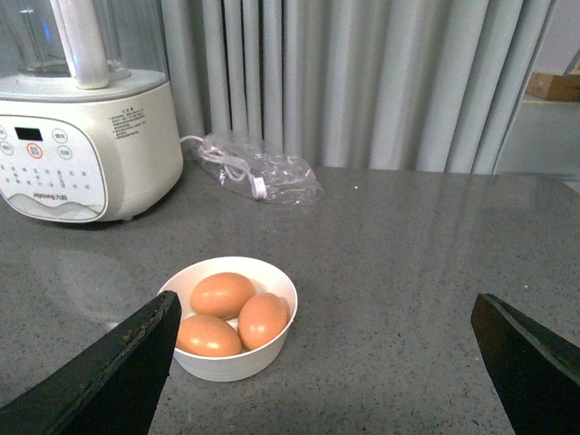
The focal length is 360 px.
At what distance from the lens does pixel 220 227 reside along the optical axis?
1.613ft

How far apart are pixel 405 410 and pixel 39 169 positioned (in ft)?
1.479

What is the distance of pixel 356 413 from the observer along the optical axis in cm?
26.4

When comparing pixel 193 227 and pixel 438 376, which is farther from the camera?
pixel 193 227

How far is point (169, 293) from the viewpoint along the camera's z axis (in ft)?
0.318

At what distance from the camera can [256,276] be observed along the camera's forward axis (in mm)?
347

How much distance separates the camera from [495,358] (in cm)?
9.0

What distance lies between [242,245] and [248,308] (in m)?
0.163

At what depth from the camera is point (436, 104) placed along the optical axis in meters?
0.647

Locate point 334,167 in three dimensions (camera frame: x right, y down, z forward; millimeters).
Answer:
(86, -106, 702)

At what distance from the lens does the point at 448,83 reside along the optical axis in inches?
24.16

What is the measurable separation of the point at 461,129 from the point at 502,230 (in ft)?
0.788

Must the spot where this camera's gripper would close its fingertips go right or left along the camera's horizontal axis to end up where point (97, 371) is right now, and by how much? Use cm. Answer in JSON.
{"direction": "left", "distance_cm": 4.5}

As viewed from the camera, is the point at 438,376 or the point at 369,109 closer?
the point at 438,376

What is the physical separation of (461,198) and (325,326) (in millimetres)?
377

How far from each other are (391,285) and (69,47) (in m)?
0.436

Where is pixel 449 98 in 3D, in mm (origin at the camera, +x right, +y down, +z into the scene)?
(275, -214, 621)

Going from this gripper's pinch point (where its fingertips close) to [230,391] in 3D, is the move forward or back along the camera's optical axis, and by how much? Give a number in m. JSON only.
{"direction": "forward", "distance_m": 0.179}

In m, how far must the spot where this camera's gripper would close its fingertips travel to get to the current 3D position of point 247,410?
0.206

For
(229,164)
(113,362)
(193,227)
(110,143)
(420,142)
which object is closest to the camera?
(113,362)

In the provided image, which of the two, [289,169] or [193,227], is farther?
[289,169]

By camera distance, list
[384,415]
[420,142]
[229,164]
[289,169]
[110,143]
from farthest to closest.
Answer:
[420,142] > [229,164] > [289,169] > [110,143] > [384,415]

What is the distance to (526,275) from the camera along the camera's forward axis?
41.0 centimetres

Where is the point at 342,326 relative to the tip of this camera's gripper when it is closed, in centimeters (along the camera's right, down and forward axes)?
(4.0, 7.6, 23.7)

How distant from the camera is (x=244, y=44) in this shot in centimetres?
59.6

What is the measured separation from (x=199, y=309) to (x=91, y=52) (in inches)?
11.95

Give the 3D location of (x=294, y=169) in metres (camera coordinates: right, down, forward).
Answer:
(0.006, -0.083, 0.568)
